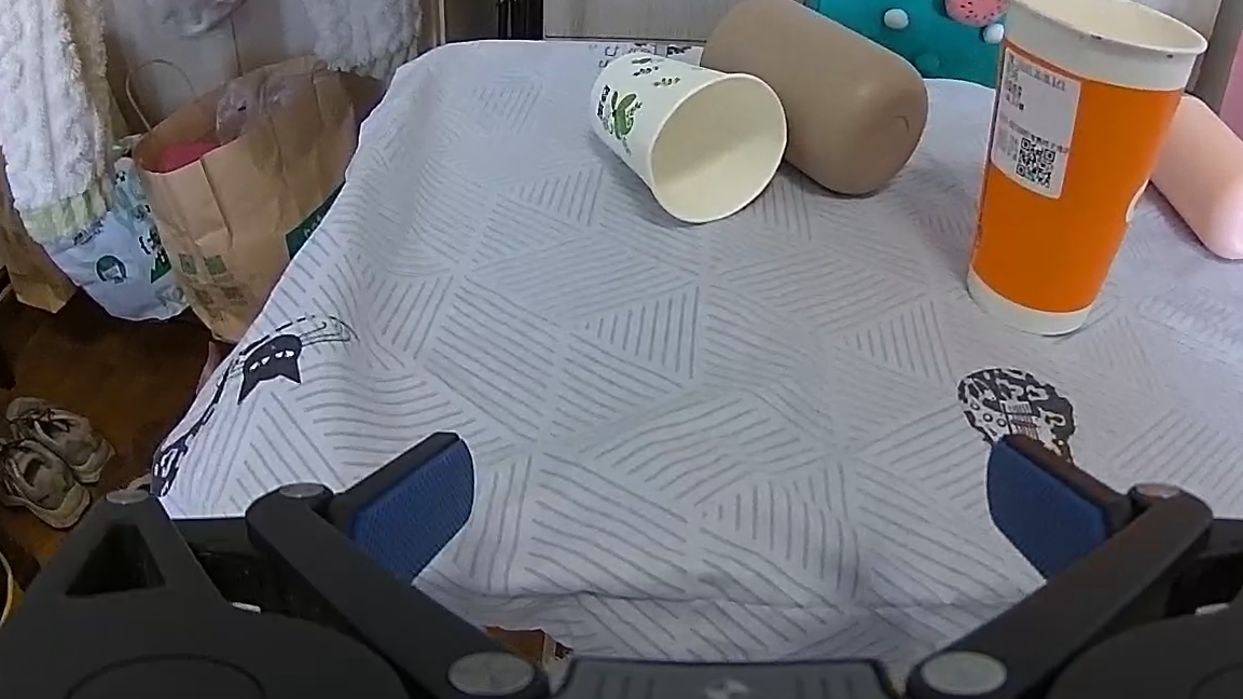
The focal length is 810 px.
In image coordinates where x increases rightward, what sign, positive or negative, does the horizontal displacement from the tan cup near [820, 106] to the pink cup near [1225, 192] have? positive
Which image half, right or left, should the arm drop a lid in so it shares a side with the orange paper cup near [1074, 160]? right
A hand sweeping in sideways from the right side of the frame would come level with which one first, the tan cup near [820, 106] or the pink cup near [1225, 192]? the pink cup
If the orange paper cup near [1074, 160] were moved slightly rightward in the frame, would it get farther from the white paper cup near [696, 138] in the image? yes
